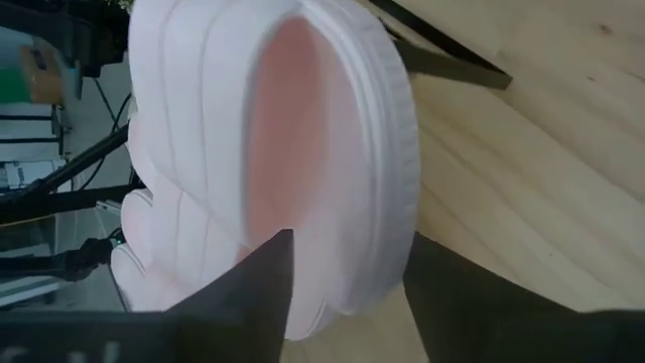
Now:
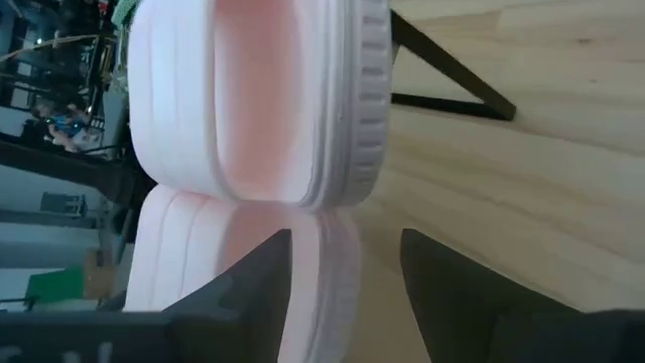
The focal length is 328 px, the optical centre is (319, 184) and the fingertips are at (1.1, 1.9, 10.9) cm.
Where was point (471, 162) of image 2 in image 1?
[455, 119]
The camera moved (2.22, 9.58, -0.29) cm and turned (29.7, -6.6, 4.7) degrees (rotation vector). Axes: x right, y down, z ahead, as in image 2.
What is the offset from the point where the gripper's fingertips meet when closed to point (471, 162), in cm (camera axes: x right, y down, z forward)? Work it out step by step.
Match in image 1: (455, 119)
Lens distortion: small
With the camera's turn undone = (455, 119) rotated by (-29.7, 6.6, -4.7) degrees = (508, 281)
Disparity in y = 281 − 162 = 119 px
Pixels from centre = 281 − 184 = 97 px
Depth = (focal length × move down − pixels from centre × move ahead) ÷ disparity = (328 × 9.58 − 97 × (-0.29)) ÷ 119 = (3142.24 − (-28.13)) ÷ 119 = 3170.37 ÷ 119 = 26.6 cm
Right of the camera = (x − centre x) × depth ÷ focal length = (471 − 319) × 26.6 ÷ 328 = 12.3 cm
Down from the camera = (y − centre y) × depth ÷ focal length = (162 − 184) × 26.6 ÷ 328 = -1.8 cm
Offset = (right, down, depth) − fingertips = (12.3, -1.8, 26.6) − (1.1, 1.9, 10.9) = (11.2, -3.7, 15.7) cm
If I closed now, would that point be between the fingertips? no
